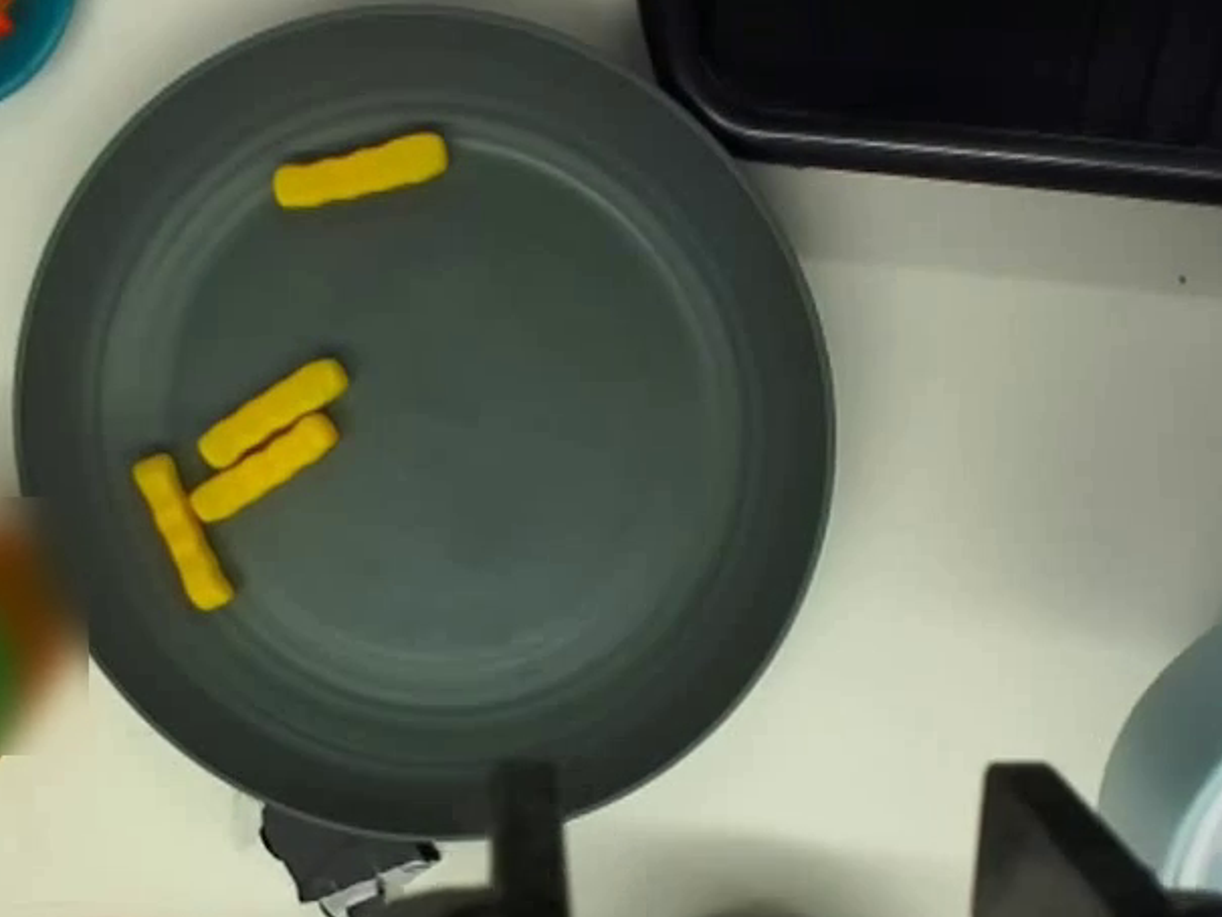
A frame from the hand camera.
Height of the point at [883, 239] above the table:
0.0 cm
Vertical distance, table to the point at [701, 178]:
2.4 cm
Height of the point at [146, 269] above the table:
1.7 cm
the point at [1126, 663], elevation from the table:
0.0 cm
